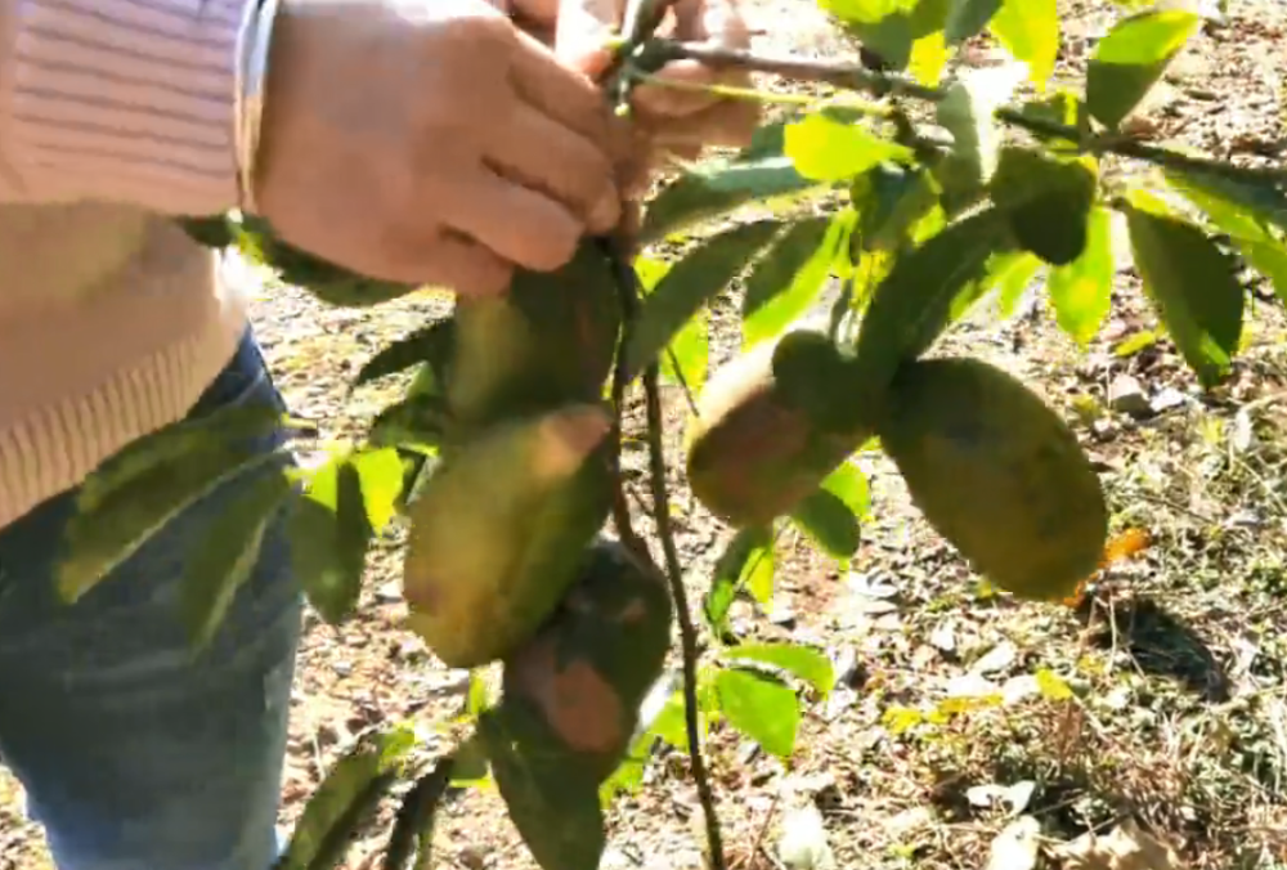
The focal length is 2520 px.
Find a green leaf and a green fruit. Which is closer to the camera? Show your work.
Green leaf: at (146, 501), depth ≈ 85.3 cm
Green fruit: at (506, 532), depth ≈ 77.5 cm
Comparison: 77.5 < 85.3
Closer: green fruit
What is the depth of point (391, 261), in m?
0.78
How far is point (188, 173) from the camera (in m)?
0.80
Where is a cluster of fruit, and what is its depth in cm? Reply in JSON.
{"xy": [534, 530], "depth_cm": 77.8}
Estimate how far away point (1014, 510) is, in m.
0.79
